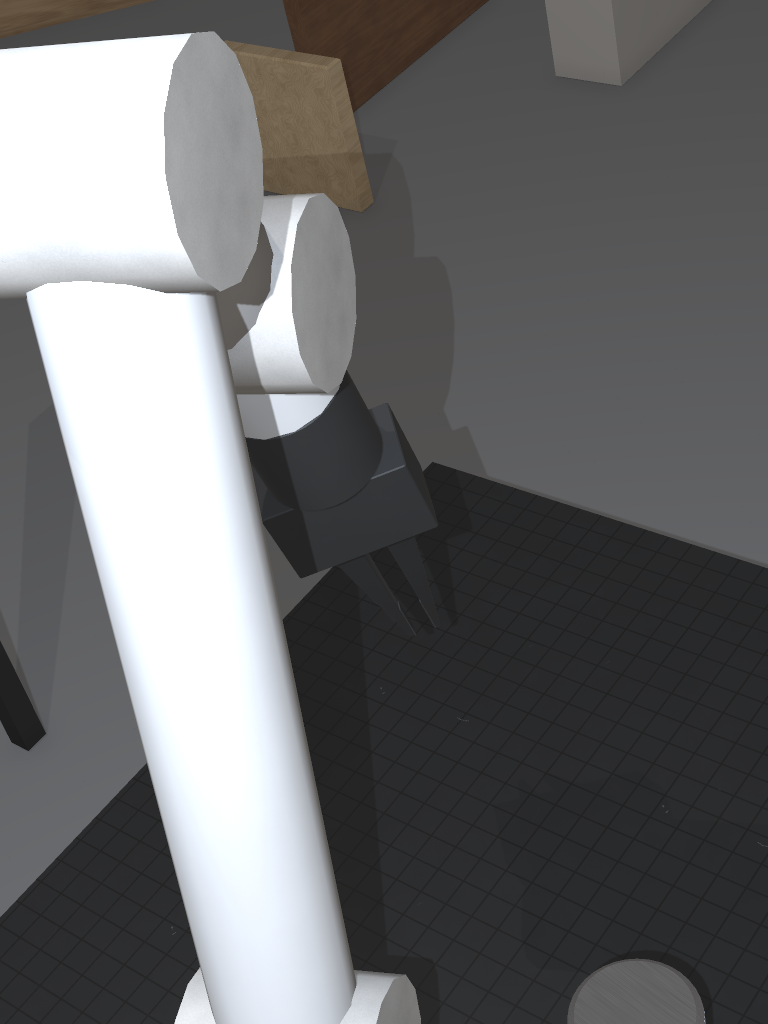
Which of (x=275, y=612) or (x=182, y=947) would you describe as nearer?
(x=275, y=612)

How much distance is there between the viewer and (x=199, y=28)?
388.2 centimetres

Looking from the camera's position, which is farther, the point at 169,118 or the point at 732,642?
the point at 732,642

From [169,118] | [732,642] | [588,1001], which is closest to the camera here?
[169,118]

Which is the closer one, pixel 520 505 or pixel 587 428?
pixel 520 505

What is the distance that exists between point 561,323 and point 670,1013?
6.317ft

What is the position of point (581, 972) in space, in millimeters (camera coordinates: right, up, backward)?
(124, -290, -1078)

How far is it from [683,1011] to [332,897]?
0.23 metres

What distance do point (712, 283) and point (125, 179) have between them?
7.386 ft

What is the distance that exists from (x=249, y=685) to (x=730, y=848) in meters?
0.50

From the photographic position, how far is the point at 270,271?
2.586 ft

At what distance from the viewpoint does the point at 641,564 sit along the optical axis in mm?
1340

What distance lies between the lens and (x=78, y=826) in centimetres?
215.5

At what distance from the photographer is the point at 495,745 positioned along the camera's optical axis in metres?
1.23

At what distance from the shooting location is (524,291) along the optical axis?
2.84m

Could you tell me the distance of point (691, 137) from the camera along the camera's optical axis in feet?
10.18

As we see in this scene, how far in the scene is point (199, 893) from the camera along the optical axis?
31.22 inches

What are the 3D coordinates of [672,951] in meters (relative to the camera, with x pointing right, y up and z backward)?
(0.181, -0.276, -1.076)

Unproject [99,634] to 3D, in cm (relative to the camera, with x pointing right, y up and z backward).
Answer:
(-40.2, -17.3, -241.7)

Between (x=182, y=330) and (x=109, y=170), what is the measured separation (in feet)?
0.26

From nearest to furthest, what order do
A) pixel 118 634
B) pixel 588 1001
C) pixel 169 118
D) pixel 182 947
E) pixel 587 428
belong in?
pixel 169 118, pixel 118 634, pixel 588 1001, pixel 182 947, pixel 587 428

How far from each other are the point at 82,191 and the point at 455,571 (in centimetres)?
80.0

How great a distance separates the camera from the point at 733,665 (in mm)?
1243
